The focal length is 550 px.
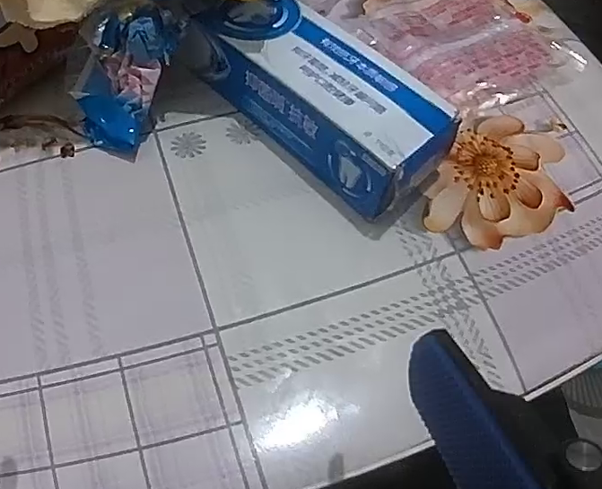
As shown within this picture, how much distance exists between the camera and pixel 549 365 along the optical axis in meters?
0.196

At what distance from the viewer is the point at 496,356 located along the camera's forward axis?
19.7cm

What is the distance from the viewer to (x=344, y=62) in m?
0.220

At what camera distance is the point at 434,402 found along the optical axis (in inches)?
4.22

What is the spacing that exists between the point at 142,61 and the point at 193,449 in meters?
0.152

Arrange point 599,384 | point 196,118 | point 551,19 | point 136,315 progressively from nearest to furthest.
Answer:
point 136,315, point 196,118, point 551,19, point 599,384

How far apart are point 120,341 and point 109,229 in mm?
48

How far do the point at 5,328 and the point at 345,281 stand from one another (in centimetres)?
12.8

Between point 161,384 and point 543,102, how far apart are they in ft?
0.750

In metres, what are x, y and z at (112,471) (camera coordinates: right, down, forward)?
(-0.057, 0.075, 0.162)

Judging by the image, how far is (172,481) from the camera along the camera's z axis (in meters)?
0.163

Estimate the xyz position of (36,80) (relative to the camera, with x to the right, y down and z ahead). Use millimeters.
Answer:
(-123, -77, 231)

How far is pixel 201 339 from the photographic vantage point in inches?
7.47

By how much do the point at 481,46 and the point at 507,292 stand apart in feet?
0.398

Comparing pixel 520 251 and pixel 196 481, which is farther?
pixel 520 251

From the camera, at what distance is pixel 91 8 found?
0.177 meters

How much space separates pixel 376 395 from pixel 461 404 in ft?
0.304

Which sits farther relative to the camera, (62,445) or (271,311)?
(271,311)

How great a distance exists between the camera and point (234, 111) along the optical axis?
0.245m

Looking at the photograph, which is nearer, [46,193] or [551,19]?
[46,193]

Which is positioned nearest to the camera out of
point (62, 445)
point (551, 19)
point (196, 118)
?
point (62, 445)

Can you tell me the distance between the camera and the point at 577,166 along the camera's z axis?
0.806ft

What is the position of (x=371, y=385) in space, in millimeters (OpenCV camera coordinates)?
(26, 49, 187)
